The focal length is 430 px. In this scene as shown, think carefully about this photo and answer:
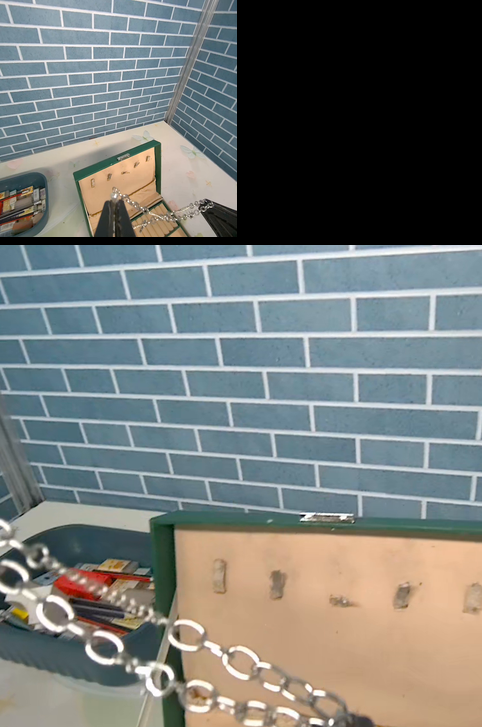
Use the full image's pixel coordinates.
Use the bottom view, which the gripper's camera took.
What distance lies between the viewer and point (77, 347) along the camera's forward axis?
0.710 metres

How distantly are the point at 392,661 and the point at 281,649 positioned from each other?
0.238ft

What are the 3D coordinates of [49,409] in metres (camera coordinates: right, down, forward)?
(-0.303, -0.116, 0.796)

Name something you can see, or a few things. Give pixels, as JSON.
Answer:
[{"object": "chain", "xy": [242, 663]}]

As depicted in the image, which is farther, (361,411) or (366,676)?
(361,411)

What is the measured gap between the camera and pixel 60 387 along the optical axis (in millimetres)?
763

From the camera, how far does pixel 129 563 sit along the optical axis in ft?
1.912

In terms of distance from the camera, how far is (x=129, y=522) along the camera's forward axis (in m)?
0.739

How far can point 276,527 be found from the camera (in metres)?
0.281

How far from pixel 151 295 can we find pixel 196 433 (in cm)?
18.5

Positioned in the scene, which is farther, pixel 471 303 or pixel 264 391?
pixel 264 391

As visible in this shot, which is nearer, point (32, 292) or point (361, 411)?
point (361, 411)

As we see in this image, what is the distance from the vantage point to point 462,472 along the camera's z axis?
0.520 m

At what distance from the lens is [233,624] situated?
0.975 feet

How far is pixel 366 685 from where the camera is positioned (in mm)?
264

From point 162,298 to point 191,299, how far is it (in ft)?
0.144

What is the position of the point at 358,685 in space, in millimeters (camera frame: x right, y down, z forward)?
(76, 120, 267)

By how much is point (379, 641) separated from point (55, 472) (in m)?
0.732
